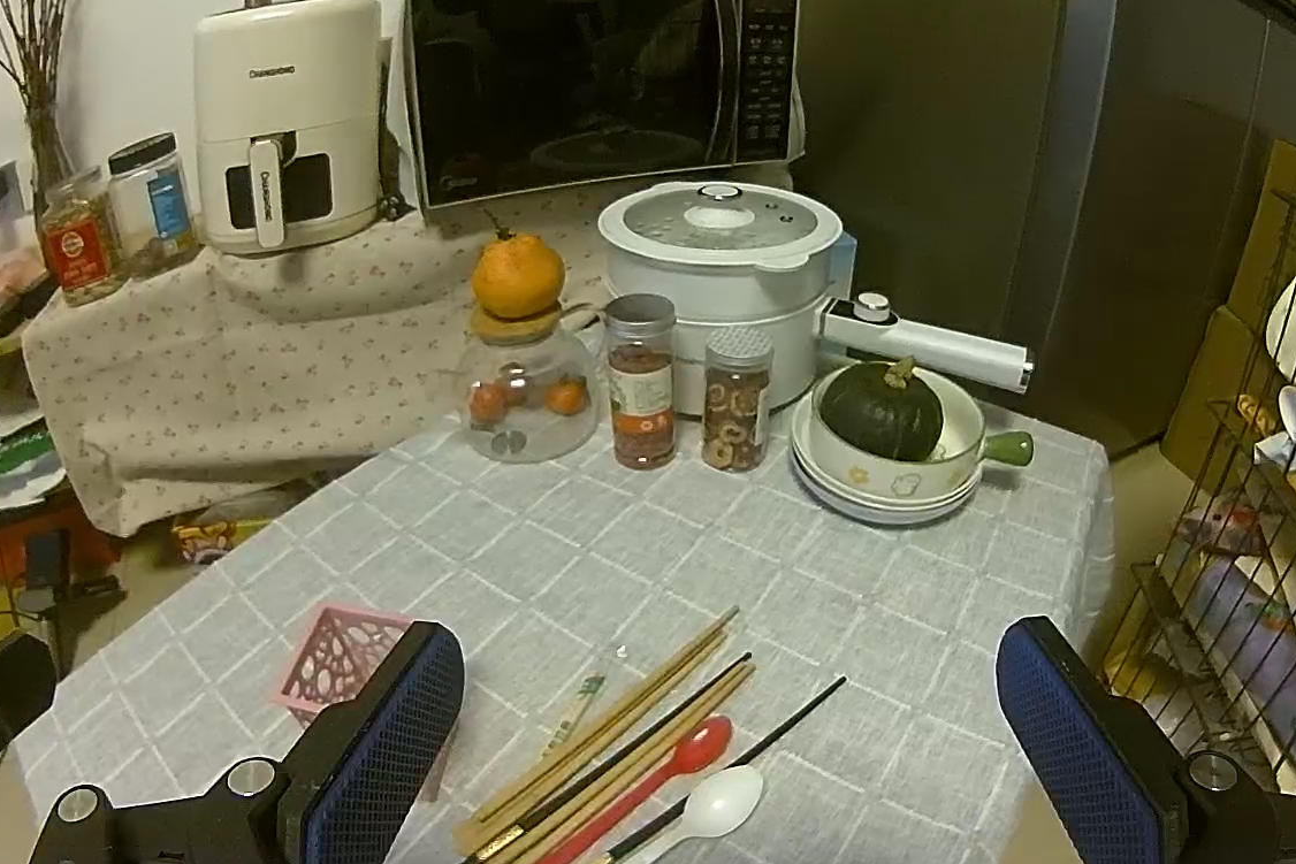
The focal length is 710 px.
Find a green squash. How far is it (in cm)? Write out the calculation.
Pixel: (873, 404)
Opposite edges: (818, 410), (942, 410)
Size in pixels = 942 − 818 = 124 px
Actual size ≈ 10.1 cm
Distance from the camera = focal length × actual size / size in pixels = 710 × 10.1 / 124 = 57.8 cm
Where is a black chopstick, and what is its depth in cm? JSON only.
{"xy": [642, 834], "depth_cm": 35.9}
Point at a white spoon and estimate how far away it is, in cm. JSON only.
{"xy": [718, 803], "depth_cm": 38.0}
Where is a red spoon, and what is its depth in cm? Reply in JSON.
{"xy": [706, 747], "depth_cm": 40.4}
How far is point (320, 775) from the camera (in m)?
0.070
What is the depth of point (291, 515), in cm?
54.9
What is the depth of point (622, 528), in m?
0.569
